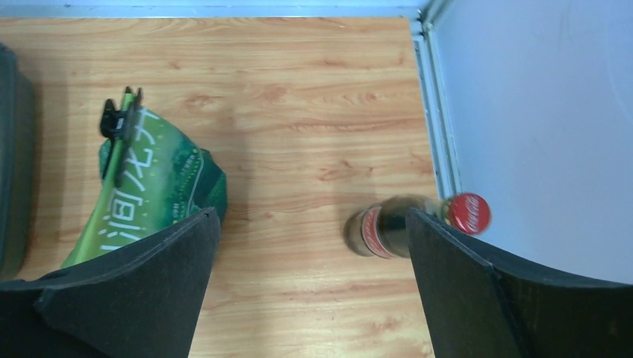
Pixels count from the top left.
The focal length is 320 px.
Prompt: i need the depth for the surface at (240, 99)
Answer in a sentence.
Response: It's 50.3 cm away.

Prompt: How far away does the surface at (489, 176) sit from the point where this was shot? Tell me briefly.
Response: Roughly 48.2 cm from the viewpoint.

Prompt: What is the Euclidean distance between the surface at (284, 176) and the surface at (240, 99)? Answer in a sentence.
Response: I'd say 14.2 cm.

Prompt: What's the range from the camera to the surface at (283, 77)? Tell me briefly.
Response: 51.8 cm.

